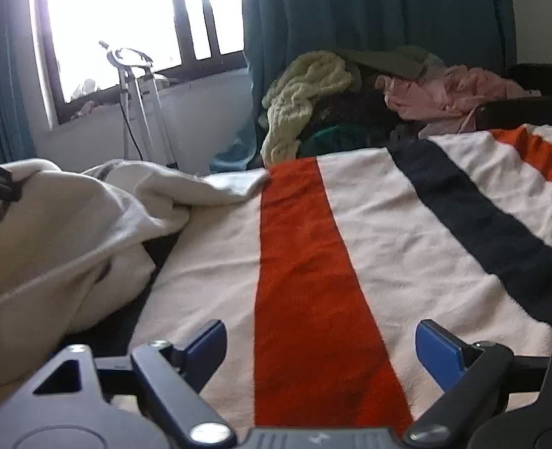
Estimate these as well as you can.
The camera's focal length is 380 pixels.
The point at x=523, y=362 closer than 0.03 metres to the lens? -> nope
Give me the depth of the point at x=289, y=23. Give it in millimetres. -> That's 1477 millimetres.
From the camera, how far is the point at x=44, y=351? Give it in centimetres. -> About 28.0 centimetres from the camera.
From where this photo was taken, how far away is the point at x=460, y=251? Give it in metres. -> The depth is 0.329 metres.
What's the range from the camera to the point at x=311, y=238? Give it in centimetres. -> Around 41.1 centimetres.
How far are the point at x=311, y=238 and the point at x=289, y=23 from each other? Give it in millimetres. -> Roughly 1389 millimetres.
